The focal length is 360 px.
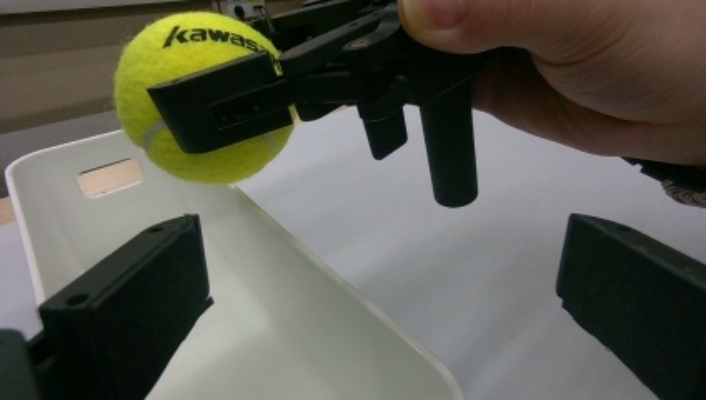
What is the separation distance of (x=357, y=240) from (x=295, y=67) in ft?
0.751

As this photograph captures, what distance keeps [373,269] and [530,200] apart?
0.191 m

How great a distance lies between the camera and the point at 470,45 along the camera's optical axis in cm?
8.7

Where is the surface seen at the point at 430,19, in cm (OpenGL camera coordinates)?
(1.8, 4.0, -7.9)

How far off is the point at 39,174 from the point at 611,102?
310 mm

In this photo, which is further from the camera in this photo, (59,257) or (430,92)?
(59,257)

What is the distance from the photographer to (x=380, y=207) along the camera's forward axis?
0.348 meters

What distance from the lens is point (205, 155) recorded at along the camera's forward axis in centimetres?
11.3

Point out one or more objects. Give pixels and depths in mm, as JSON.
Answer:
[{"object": "ball", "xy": [160, 72], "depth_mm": 102}]

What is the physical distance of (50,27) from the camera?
1.257m

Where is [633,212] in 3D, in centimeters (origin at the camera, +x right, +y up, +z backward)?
(27.8, -1.3, -35.2)

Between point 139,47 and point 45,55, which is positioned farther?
point 45,55

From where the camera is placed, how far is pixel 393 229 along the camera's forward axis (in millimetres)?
321

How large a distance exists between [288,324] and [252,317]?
33mm

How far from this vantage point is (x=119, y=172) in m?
0.434

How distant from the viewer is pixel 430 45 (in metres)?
0.086

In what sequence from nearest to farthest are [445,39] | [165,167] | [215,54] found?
[445,39] → [215,54] → [165,167]

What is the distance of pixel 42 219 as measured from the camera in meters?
0.228
